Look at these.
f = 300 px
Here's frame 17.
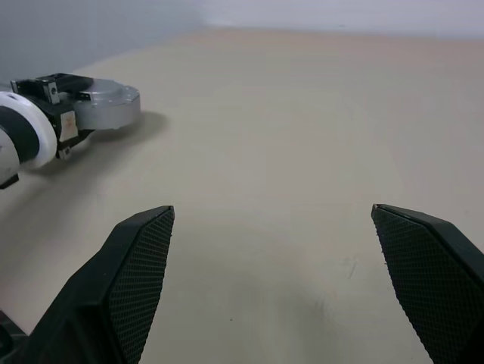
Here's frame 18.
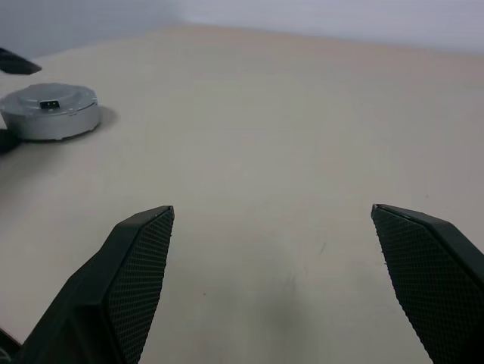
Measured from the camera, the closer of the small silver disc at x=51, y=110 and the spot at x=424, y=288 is the spot at x=424, y=288.
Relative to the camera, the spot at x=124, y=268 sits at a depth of seven centimetres.
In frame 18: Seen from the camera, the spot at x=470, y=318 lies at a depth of six centimetres.
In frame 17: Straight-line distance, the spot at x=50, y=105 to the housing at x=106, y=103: five centimetres.
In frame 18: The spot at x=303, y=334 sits fourteen centimetres from the camera.
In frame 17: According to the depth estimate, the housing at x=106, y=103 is twenty-eight centimetres from the camera.
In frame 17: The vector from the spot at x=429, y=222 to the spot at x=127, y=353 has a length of eight centimetres.
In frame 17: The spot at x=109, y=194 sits twenty-six centimetres from the camera.
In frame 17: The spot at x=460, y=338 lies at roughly six centimetres from the camera.
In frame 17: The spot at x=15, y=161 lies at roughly twenty-two centimetres from the camera.
